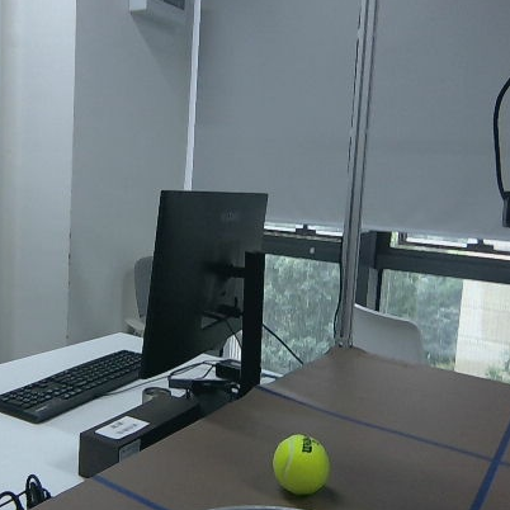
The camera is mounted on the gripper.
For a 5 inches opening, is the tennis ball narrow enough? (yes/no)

Yes.

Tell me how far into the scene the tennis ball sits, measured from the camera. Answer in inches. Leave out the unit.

27.3

